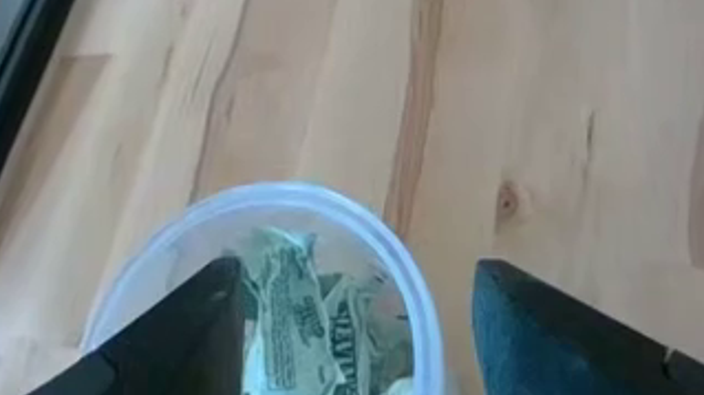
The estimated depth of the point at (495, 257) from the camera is 10 in.
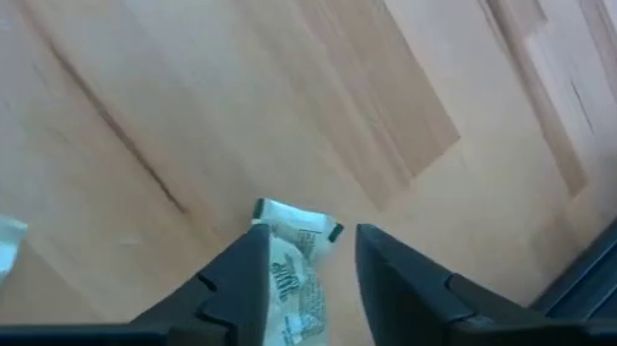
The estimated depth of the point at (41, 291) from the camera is 4 in.
